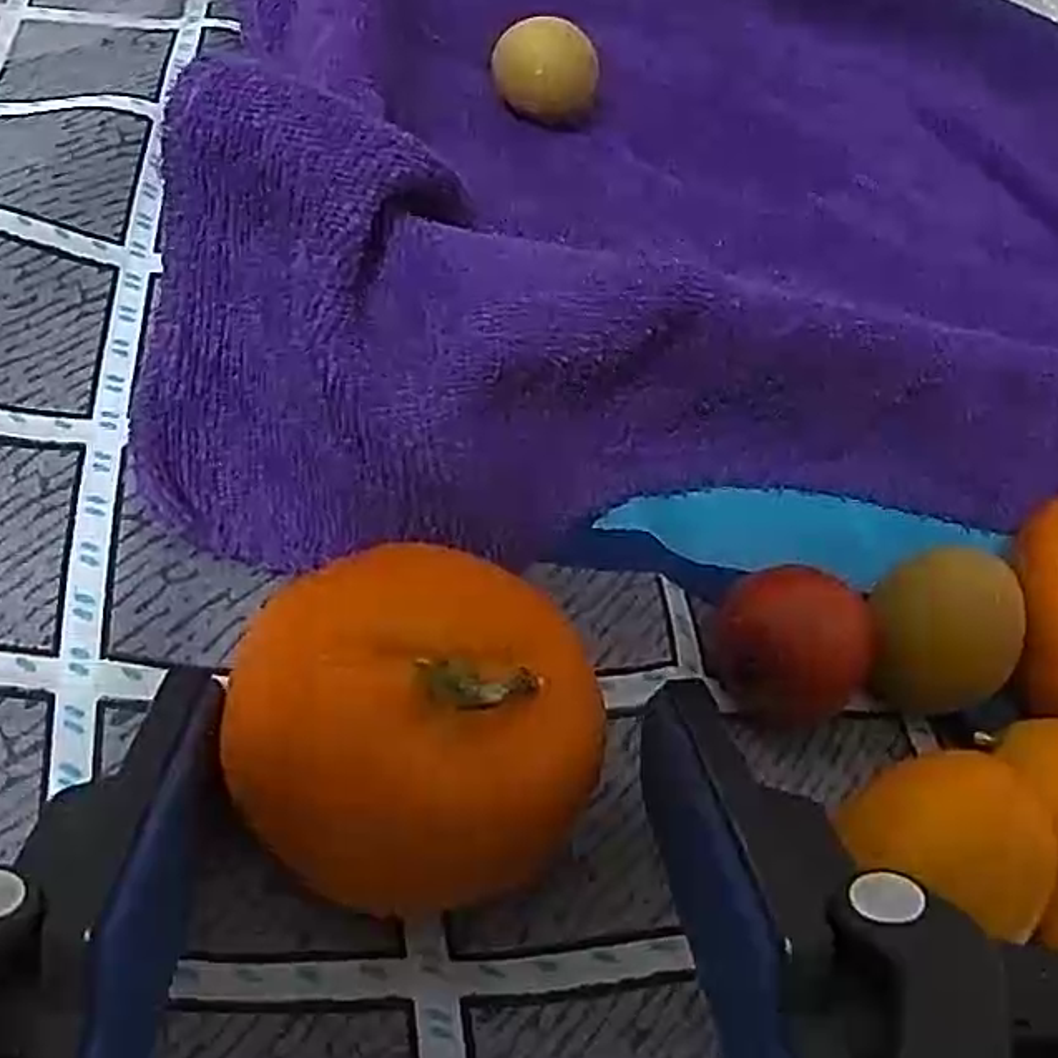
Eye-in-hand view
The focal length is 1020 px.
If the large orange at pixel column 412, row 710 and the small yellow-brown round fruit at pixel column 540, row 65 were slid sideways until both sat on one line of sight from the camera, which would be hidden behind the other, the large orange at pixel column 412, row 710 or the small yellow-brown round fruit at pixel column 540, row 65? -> the small yellow-brown round fruit
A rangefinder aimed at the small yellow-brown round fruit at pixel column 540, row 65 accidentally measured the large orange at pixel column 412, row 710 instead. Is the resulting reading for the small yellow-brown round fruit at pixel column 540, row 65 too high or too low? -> too low
